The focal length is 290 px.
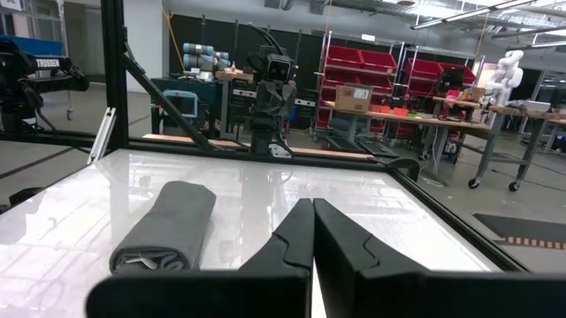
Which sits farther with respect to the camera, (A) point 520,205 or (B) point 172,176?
(A) point 520,205

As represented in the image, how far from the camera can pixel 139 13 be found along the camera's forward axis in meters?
4.198

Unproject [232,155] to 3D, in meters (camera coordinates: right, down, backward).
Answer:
(-0.135, -0.014, -0.760)

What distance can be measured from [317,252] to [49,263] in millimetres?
378

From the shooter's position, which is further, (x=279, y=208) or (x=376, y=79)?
(x=376, y=79)

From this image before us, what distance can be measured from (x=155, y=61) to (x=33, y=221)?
455.3 centimetres

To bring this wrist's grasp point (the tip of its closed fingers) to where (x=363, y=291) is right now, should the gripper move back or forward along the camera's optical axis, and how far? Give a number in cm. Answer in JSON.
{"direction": "back", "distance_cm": 5.3}

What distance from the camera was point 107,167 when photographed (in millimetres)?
602

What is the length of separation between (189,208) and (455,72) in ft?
13.927

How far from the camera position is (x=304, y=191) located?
0.618 metres

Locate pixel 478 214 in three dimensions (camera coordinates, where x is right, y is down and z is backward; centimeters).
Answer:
(169.9, 46.9, -245.6)

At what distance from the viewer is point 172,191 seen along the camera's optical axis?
439 millimetres

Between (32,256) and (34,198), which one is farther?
(34,198)

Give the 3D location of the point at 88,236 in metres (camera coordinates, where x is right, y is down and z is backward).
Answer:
(-0.260, 0.102, -0.379)

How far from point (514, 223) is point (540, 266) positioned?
2.044ft

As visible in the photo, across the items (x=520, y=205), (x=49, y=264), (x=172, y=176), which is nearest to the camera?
(x=49, y=264)

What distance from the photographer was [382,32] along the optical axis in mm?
4573

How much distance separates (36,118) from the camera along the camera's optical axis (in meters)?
0.731

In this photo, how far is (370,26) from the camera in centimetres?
455.1

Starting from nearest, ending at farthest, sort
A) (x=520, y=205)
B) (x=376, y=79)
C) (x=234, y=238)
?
1. (x=234, y=238)
2. (x=520, y=205)
3. (x=376, y=79)

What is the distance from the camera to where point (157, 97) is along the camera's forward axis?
71.0 centimetres

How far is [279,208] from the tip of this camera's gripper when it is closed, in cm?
42.9

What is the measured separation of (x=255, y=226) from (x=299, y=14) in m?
4.561

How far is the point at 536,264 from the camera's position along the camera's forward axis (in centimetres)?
181.9

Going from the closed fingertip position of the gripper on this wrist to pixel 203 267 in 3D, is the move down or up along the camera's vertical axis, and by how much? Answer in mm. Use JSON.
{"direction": "down", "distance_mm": 116}

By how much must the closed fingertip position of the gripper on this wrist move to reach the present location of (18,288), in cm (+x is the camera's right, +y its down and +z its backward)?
(-28.0, 11.2, -17.9)

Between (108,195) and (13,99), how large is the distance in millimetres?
444
